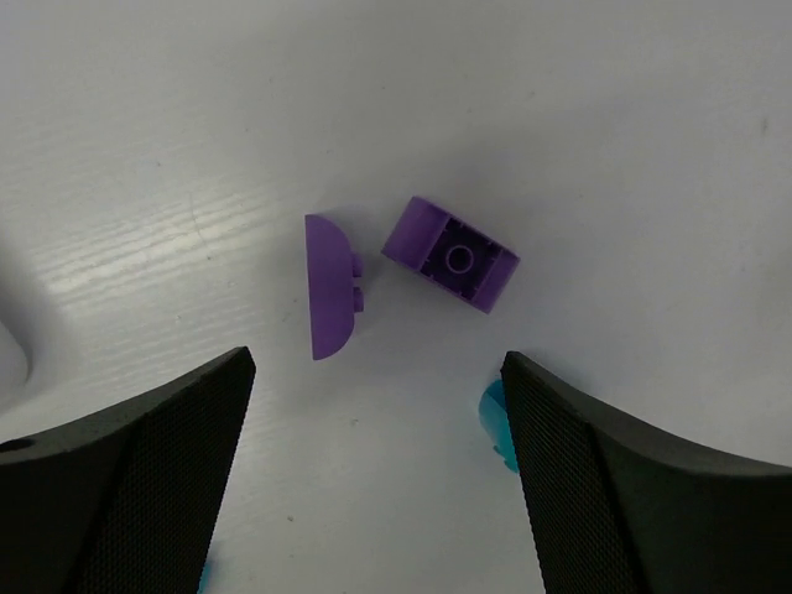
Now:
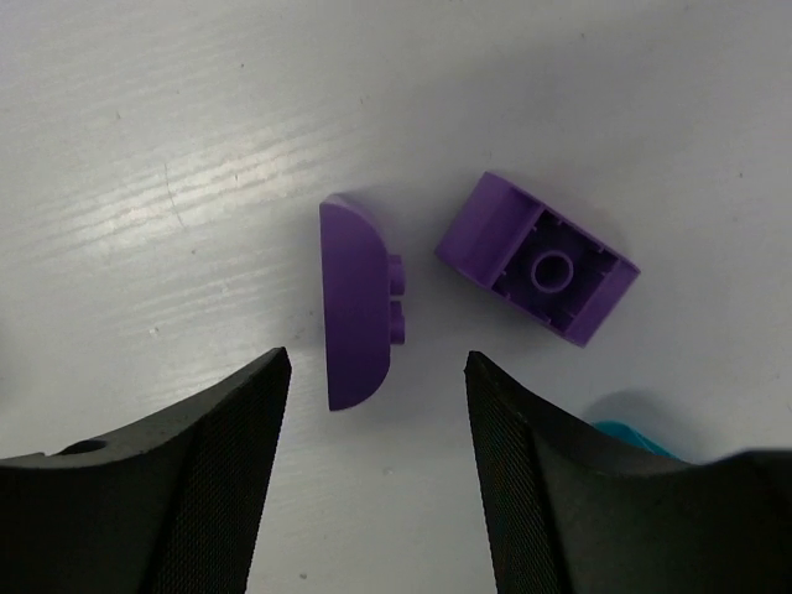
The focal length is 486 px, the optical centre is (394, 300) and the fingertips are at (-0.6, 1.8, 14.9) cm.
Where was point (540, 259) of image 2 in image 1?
[451, 251]
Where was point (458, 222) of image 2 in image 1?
[396, 229]
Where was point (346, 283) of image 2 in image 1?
[323, 270]
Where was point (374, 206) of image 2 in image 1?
[339, 221]
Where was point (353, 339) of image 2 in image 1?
[328, 309]
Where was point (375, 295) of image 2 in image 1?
[343, 278]
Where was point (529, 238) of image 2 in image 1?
[442, 236]
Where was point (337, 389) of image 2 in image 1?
[318, 344]
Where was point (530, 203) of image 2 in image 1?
[441, 214]
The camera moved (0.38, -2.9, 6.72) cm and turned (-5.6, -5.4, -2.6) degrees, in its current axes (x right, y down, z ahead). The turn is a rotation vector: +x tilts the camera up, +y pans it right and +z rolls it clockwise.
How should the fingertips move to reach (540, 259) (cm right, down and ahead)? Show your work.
Same point in image 1: (451, 251)
Lens distortion: small
With the camera's turn undone = (451, 251) rotated by (5.6, 5.4, 2.6) degrees = (503, 205)
Shift in y = 205 - 259 = -54 px
Pixels from centre = 205 - 300 = -95 px
Depth = (focal length * move down - pixels from centre * move ahead) / shift = (486 * (-2.9) - (-95) * 6.72) / (-54) = (-1409.4 - (-638.4)) / (-54) = -771 / (-54) = 14.3 cm
Right of the camera = (x - centre x) * depth / focal length = (540 - 394) * 14.3 / 486 = 4.3 cm
Down from the camera = (y - centre y) * depth / focal length = (259 - 300) * 14.3 / 486 = -1.2 cm
From the fingertips = (right, down, depth) - fingertips = (4.3, -1.2, 14.3) - (-0.6, 1.8, 14.9) = (4.9, -3.0, -0.6) cm
Between the fingers? no
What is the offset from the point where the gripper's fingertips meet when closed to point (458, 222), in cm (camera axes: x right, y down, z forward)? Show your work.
Same point in image 1: (396, 229)
Lens distortion: small
With the camera's turn undone = (396, 229) rotated by (5.6, 5.4, 2.6) degrees = (447, 180)
Shift in y = 180 - 222 = -42 px
Pixels from centre = 180 - 300 = -120 px
Depth = (focal length * move down - pixels from centre * move ahead) / shift = (486 * (-2.9) - (-120) * 6.72) / (-42) = (-1409.4 - (-806.4)) / (-42) = -603 / (-42) = 14.4 cm
Right of the camera = (x - centre x) * depth / focal length = (458 - 394) * 14.4 / 486 = 1.9 cm
Down from the camera = (y - centre y) * depth / focal length = (222 - 300) * 14.4 / 486 = -2.3 cm
From the fingertips = (right, down, depth) - fingertips = (1.9, -2.3, 14.4) - (-0.6, 1.8, 14.9) = (2.5, -4.1, -0.5) cm
Between the fingers? no
